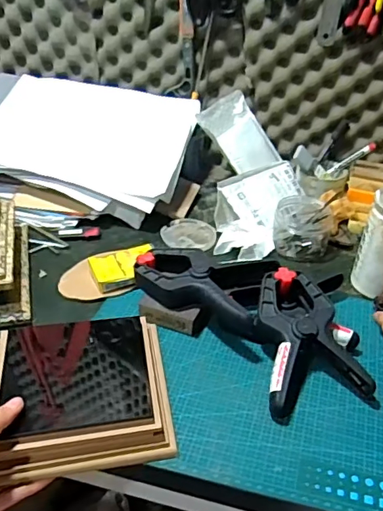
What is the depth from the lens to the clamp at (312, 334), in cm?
53.6
